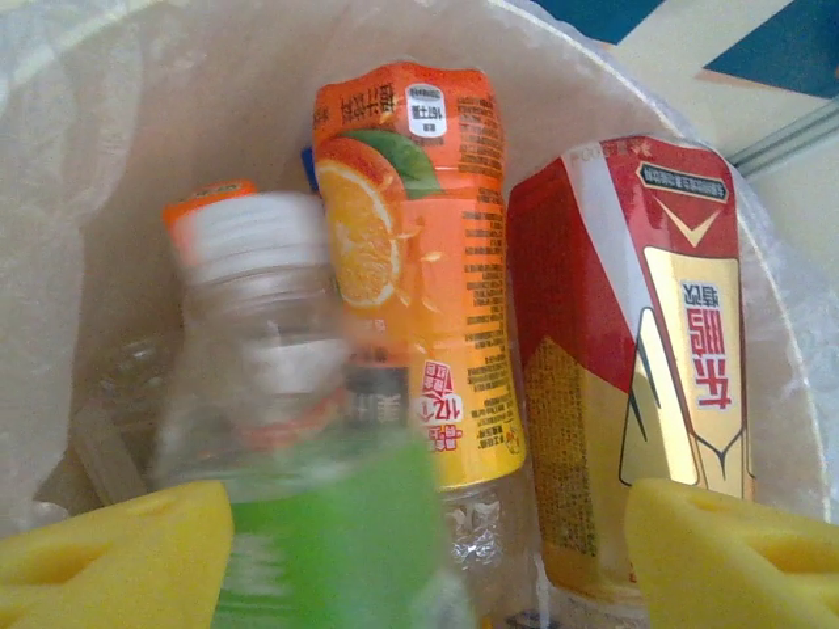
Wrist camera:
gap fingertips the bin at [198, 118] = 13.2 cm
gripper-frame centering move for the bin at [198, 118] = left 7.0 cm, up 5.8 cm
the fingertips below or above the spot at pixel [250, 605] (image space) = above
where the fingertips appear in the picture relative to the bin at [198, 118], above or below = below
